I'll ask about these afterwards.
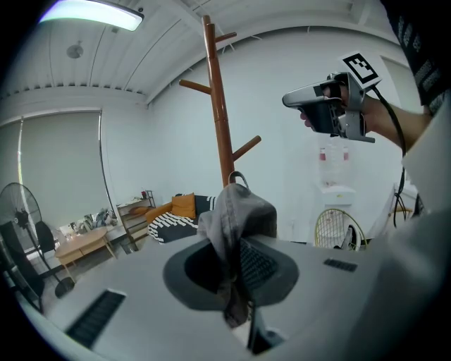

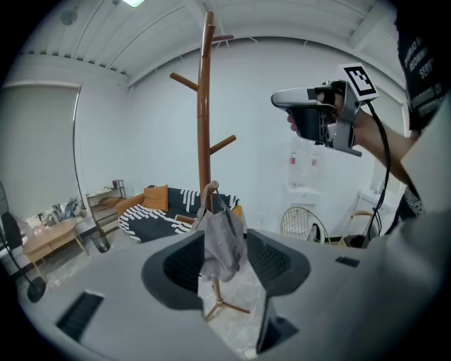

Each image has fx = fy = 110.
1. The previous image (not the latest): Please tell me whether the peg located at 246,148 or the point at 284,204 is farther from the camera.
The point at 284,204, it's more distant.
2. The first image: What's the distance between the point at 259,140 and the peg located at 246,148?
Somewhere around 4.0 cm.
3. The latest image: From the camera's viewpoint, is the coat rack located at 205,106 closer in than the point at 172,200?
yes
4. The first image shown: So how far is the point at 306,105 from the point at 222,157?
Somewhere around 21.1 cm.
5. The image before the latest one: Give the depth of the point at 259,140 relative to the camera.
The camera is 25.4 cm from the point at 259,140.
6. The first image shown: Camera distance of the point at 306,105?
Depth: 15.0 cm.
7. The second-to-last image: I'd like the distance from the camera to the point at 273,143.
About 101.7 cm from the camera.
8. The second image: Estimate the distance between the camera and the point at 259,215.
It's 122.8 cm away.
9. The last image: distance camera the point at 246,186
Estimated at 121.4 cm.
